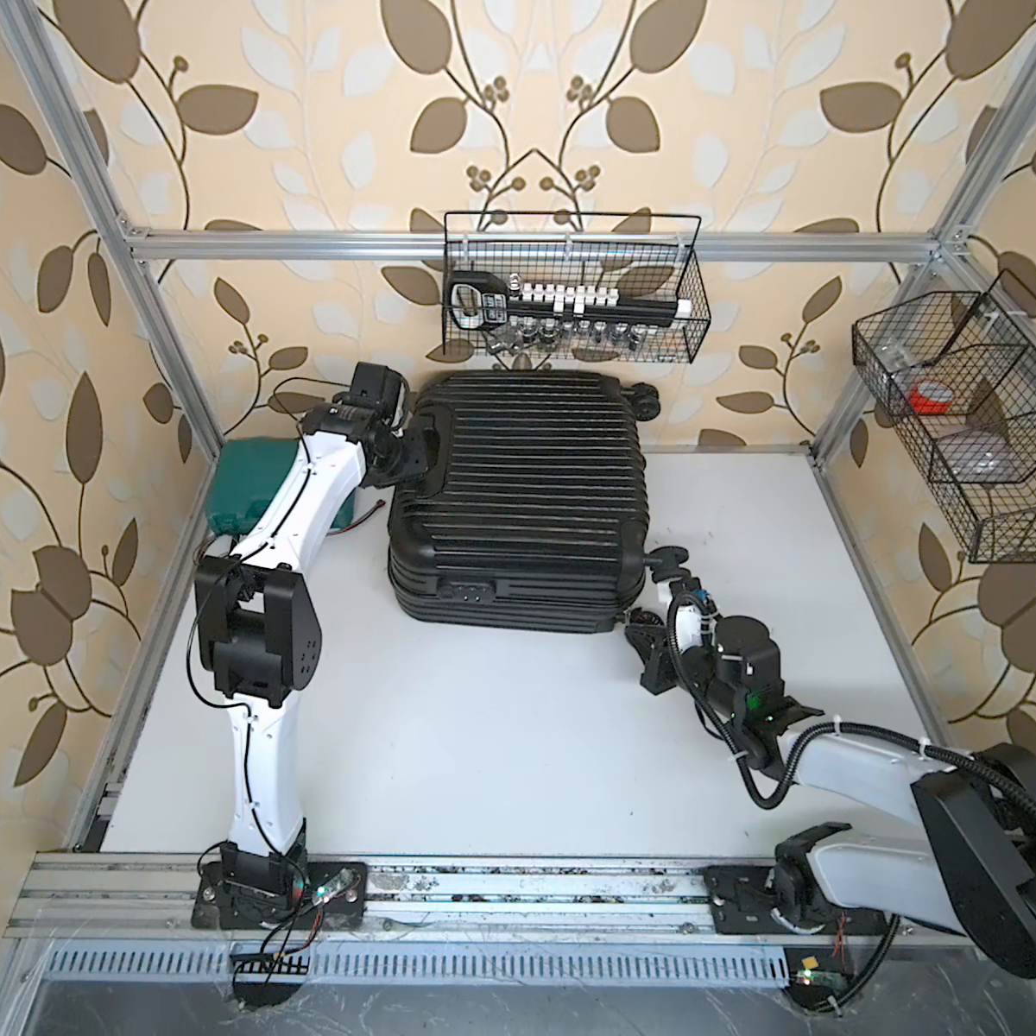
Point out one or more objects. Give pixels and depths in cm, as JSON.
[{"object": "socket set rail", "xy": [578, 307], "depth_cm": 82.8}, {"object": "black handled scissors", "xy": [472, 307], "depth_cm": 88.2}, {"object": "red lid in basket", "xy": [933, 397], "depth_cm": 82.6}]
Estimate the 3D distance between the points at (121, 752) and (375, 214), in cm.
85.5
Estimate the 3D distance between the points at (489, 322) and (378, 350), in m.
0.272
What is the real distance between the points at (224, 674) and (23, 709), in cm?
39.4
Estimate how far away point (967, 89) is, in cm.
79.4
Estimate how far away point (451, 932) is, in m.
0.737
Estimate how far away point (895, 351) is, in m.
0.887
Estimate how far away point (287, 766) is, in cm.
61.8
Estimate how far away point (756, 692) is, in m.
0.692
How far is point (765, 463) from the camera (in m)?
1.202
